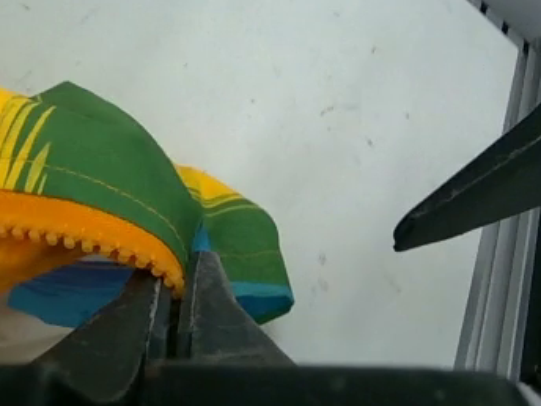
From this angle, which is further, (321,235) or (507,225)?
(507,225)

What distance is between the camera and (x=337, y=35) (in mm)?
436

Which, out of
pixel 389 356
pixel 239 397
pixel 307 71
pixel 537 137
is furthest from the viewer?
pixel 307 71

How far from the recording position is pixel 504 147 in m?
0.159

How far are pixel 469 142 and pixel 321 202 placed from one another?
0.553 ft

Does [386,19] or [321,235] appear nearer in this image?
[321,235]

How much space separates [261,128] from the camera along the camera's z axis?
36.2 cm

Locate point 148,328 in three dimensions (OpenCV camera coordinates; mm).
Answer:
(-19, 19, 94)

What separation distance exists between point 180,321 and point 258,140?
0.865ft

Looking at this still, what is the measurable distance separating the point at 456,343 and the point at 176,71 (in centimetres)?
23.4

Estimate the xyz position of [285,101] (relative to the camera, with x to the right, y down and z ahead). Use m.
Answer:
(0.008, -0.062, 0.382)

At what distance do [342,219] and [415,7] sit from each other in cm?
23.1

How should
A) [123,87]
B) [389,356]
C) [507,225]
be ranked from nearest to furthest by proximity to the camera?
[123,87]
[389,356]
[507,225]

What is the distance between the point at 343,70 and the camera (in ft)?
1.397

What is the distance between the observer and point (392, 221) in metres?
0.397

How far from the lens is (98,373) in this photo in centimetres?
7.5

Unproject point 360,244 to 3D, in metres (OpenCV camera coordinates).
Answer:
(0.053, 0.024, 0.374)

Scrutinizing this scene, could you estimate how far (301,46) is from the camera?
0.409 m

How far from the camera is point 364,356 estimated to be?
1.123ft

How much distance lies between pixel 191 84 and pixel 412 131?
176 mm

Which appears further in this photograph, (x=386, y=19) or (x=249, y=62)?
(x=386, y=19)

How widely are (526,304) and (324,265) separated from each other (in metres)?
0.168

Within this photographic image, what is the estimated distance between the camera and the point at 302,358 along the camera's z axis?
31.9 cm
